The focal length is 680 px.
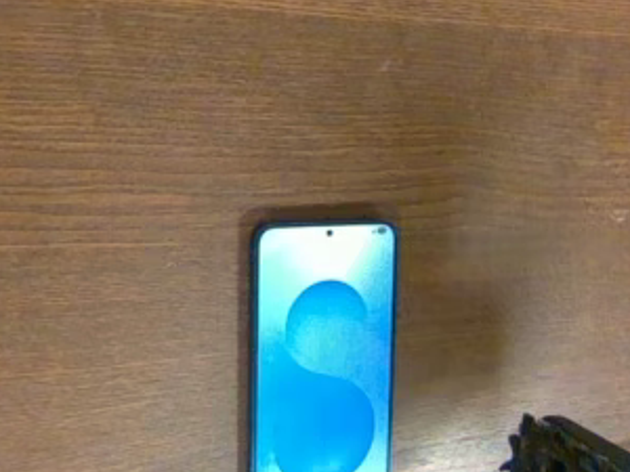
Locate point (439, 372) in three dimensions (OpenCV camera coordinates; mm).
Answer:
(65, 72, 380)

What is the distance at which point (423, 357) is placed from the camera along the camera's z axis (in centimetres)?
37.3

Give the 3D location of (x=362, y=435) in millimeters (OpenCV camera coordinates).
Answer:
(22, 98, 349)

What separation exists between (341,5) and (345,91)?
4.1 centimetres

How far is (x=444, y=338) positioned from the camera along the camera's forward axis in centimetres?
37.8

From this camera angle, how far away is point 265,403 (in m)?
0.32

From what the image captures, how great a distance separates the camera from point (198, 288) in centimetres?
30.8

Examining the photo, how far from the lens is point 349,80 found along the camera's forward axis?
13.13 inches

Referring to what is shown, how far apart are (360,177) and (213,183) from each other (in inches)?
3.04

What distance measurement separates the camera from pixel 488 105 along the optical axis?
0.38 m

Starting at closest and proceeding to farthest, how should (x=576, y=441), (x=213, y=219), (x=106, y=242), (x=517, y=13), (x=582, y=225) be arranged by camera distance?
(x=576, y=441) < (x=106, y=242) < (x=213, y=219) < (x=517, y=13) < (x=582, y=225)

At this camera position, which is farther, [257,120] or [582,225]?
[582,225]

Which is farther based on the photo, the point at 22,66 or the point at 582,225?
the point at 582,225

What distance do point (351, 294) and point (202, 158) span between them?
0.10m

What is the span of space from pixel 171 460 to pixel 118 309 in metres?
0.08

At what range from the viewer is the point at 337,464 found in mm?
343

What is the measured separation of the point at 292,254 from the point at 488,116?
0.14 m

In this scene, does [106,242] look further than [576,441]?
Yes

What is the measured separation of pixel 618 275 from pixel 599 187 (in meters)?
0.06

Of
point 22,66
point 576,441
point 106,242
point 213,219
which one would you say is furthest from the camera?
point 213,219

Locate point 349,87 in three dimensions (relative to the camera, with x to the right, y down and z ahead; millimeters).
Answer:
(16, -72, 334)

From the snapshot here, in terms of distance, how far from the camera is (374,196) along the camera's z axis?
1.142 ft

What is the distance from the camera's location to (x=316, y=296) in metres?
0.33
